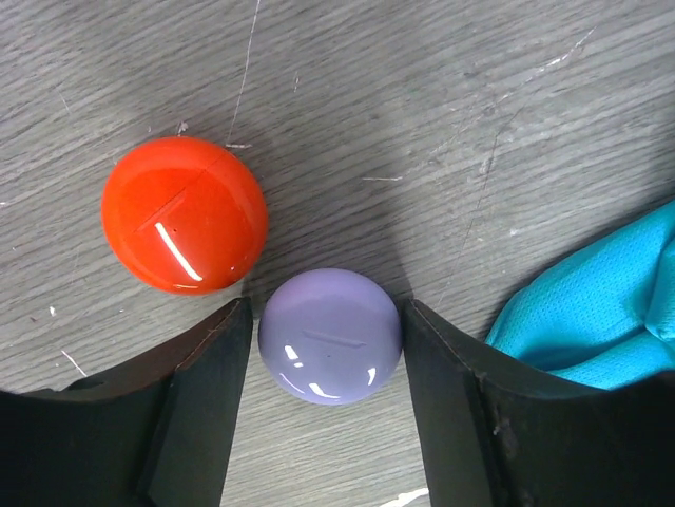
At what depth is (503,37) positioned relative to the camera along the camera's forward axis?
4.69 inches

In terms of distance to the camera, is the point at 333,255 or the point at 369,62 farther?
the point at 333,255

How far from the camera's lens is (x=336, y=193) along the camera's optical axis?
136 mm

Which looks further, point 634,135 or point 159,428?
point 634,135

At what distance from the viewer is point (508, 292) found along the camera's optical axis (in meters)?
0.148

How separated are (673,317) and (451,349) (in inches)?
3.23

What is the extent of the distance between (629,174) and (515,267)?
4.6cm

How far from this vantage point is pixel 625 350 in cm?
13.7

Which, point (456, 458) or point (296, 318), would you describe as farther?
point (296, 318)

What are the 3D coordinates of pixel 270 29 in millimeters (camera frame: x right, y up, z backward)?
(-18, 66, -119)

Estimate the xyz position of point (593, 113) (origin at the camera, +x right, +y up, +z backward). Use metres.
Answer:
(0.080, 0.044, -0.126)

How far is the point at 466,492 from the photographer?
83 millimetres

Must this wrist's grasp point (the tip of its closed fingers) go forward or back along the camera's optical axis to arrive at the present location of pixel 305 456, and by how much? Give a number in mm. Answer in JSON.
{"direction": "forward", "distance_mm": 27}

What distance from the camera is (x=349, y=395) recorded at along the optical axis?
138 mm

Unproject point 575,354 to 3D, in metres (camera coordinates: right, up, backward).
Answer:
(0.085, -0.033, -0.143)

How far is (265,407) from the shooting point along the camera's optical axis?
0.168 meters

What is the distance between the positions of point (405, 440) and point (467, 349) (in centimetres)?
9.6

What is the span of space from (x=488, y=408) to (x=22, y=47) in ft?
0.514

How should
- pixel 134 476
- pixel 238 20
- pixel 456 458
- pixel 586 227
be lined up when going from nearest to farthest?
pixel 134 476
pixel 456 458
pixel 238 20
pixel 586 227

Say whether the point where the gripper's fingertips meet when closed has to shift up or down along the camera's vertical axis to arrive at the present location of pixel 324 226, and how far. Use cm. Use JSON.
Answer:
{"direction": "up", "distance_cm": 2.8}

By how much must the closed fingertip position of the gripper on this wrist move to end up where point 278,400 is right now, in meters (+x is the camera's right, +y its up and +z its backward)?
(-0.019, -0.039, -0.017)

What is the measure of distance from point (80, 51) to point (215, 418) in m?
0.114

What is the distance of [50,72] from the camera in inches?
4.89

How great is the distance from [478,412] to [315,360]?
0.066 metres

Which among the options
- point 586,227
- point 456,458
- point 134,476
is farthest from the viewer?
point 586,227

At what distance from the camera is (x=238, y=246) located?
123 mm

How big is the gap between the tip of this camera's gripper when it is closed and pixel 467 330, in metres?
0.054
